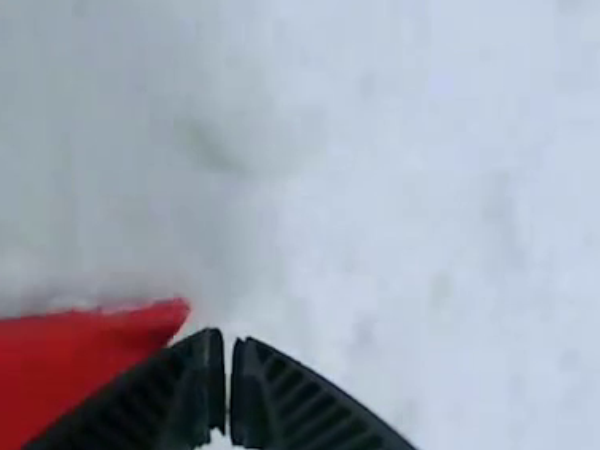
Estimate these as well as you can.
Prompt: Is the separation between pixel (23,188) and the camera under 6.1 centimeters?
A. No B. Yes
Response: A

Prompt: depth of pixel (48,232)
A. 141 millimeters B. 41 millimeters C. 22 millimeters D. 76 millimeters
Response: A

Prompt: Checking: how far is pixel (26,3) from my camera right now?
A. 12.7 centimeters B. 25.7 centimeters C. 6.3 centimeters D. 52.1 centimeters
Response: A

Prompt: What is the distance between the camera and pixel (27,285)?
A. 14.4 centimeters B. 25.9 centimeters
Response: A

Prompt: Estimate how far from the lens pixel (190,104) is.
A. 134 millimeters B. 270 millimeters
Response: A

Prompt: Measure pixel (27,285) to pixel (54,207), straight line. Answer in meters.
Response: 0.018 meters

